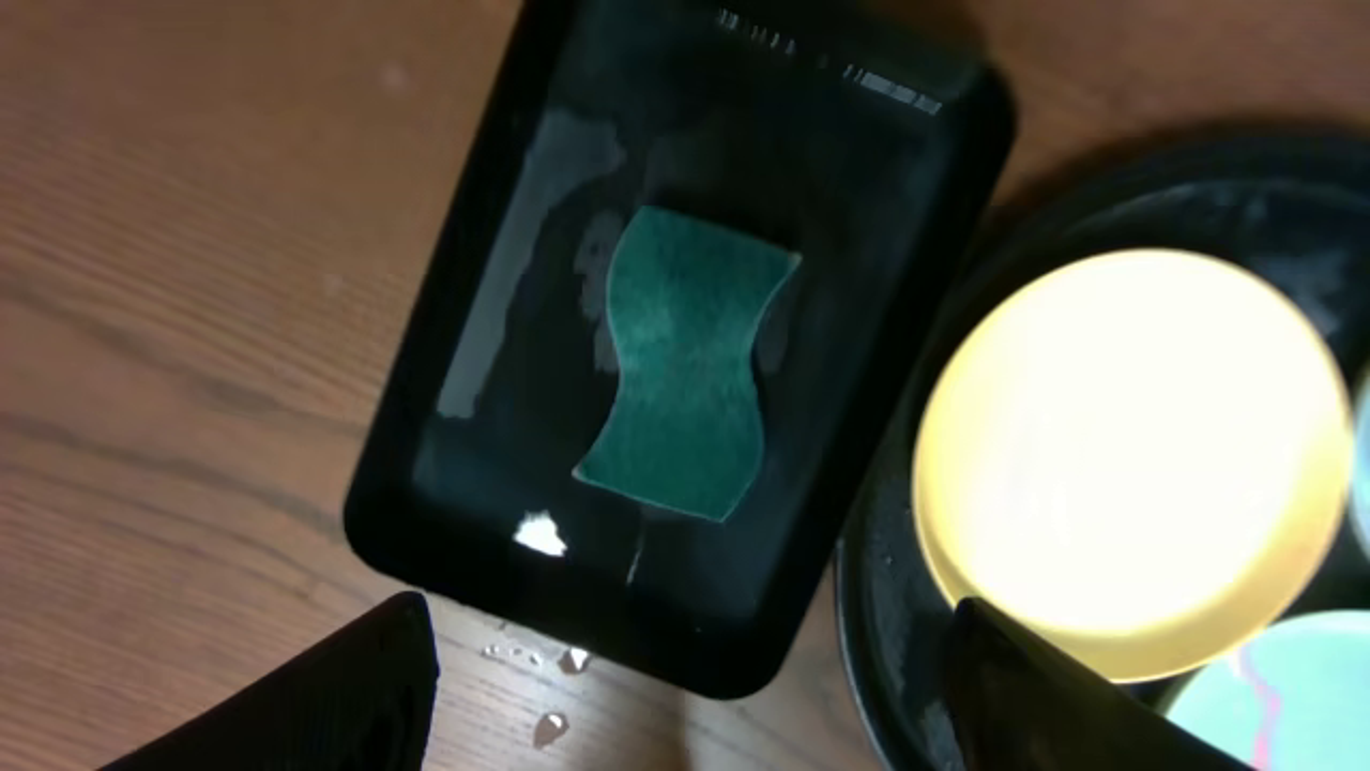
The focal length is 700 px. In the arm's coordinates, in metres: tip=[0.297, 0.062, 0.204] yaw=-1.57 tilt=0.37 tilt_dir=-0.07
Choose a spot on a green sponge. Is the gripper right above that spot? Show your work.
Green sponge: pixel (696, 277)
Going straight down, the gripper lands at: (675, 428)
Gap right in the image ~ 0.008 m
Gap up in the image ~ 0.061 m
Image right, in the arm's axes = (cos(yaw), sin(yaw)) = (cos(-1.57), sin(-1.57)) = (0.001, -1.000)
Image up, in the arm's axes = (-sin(yaw), cos(yaw)) = (1.000, 0.001)
Move = gap right * image right + gap up * image up = 0.008 * (0.001, -1.000) + 0.061 * (1.000, 0.001) = (0.061, -0.008) m
Goal = tip + move = (0.297, 0.062) + (0.061, -0.008) = (0.358, 0.054) m
Distance to move = sqrt(0.061**2 + (-0.008)**2) = 0.062 m
Lined up (within 0.02 m)? 0.062 >= 0.02, so no
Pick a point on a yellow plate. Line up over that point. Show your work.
Yellow plate: pixel (1135, 448)
Going straight down, the gripper lands at: (675, 428)
Gap right in the image ~ 0.207 m
Gap up in the image ~ -0.011 m
Image right, in the arm's axes = (cos(yaw), sin(yaw)) = (cos(-1.57), sin(-1.57)) = (0.001, -1.000)
Image up, in the arm's axes = (-sin(yaw), cos(yaw)) = (1.000, 0.001)
Move = gap right * image right + gap up * image up = 0.207 * (0.001, -1.000) + (-0.011) * (1.000, 0.001) = (-0.011, -0.207) m
Goal = tip + move = (0.297, 0.062) + (-0.011, -0.207) = (0.286, -0.145) m
Distance to move = sqrt((-0.011)**2 + (-0.207)**2) = 0.207 m
Lined up already (within 0.02 m)? 0.207 >= 0.02, so no
